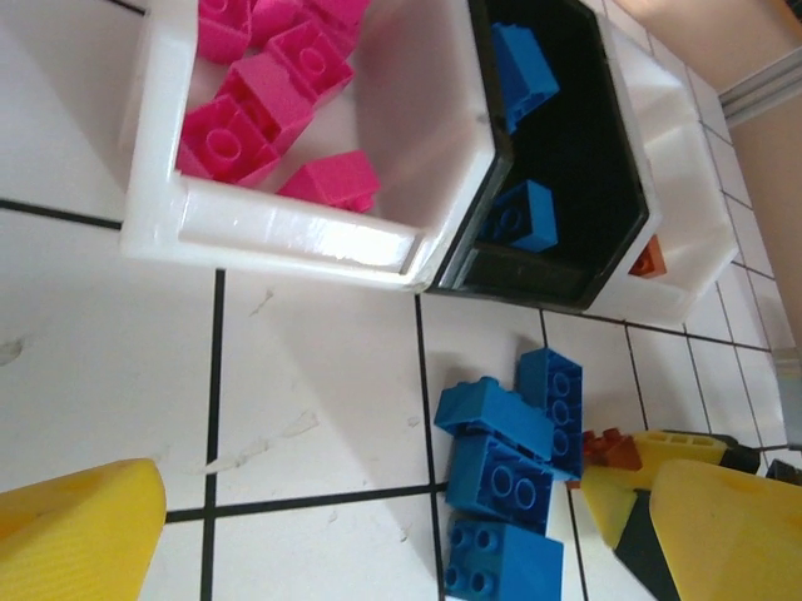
> Suppose the magenta brick near [341, 182] gets towed away from the square blue plastic brick near [503, 562]. Which side of the magenta brick near [341, 182] is at the back, right or left?
[a] right
[b] left
[a] right
> Would a robot be mistaken if it reported that the magenta brick near [341, 182] appears left of the square blue plastic brick near [503, 562] in the camera image?
[a] yes
[b] no
[b] no
